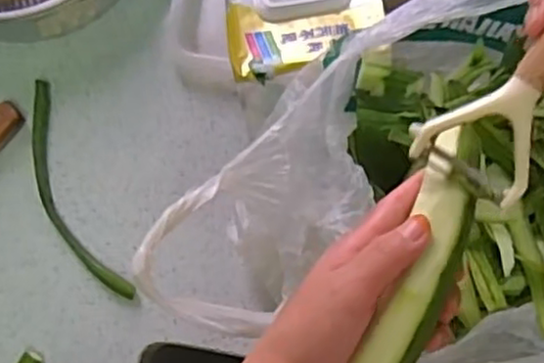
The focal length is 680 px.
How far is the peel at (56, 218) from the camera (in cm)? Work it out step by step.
Edges: (35, 81), (126, 300)
Actual size: about 20.5 cm
Size in pixels = sqrt((126 - 35)^2 + (300 - 81)^2) = 237 px
Distance from the camera = focal length * actual size / size in pixels = 680 * 20.5 / 237 = 58.8 cm
